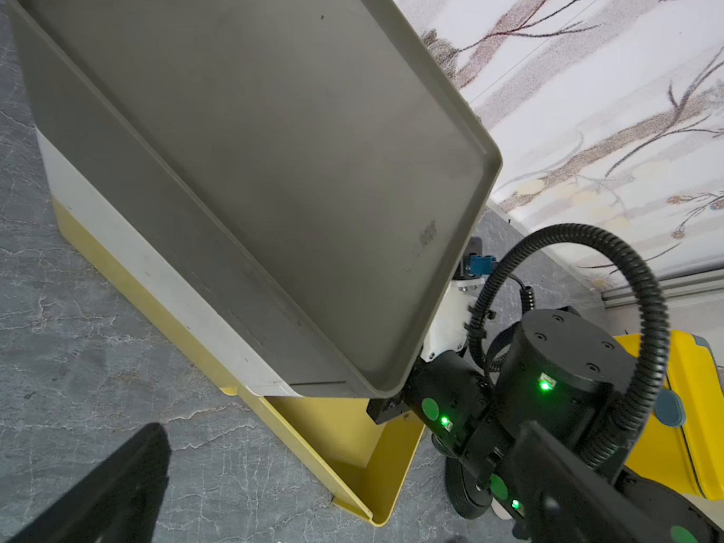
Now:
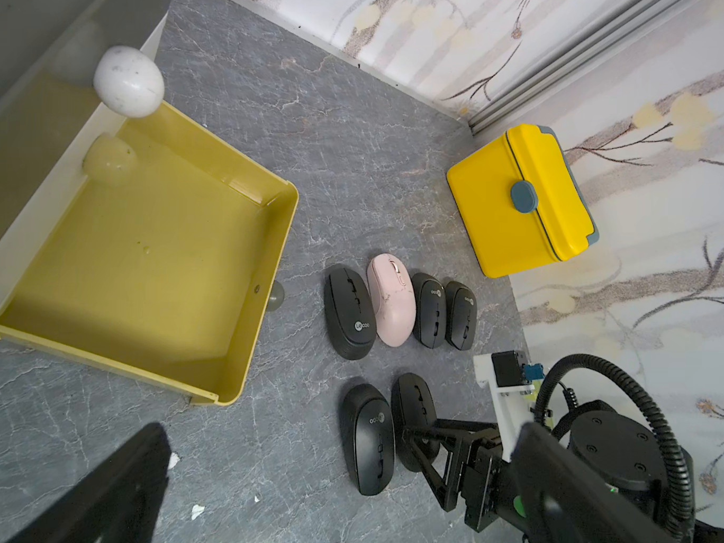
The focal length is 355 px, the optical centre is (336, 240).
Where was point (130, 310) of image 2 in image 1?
[313, 401]
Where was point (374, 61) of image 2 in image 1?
[524, 219]
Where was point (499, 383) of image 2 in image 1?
moved
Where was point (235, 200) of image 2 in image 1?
hidden
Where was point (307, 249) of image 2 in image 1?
hidden
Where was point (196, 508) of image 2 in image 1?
out of view
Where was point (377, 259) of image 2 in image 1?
hidden
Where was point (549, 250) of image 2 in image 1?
[691, 479]
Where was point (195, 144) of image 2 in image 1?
hidden
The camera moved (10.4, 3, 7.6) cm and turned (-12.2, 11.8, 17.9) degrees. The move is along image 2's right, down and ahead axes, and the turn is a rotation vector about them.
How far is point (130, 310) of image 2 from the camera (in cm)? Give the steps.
In image 1: (313, 401)
Lens distortion: small, but non-square pixels can throw off triangulation
Depth ≈ 28.0 cm
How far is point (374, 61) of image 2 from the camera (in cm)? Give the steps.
In image 1: (524, 219)
Lens distortion: small, but non-square pixels can throw off triangulation
Depth ≈ 67.0 cm
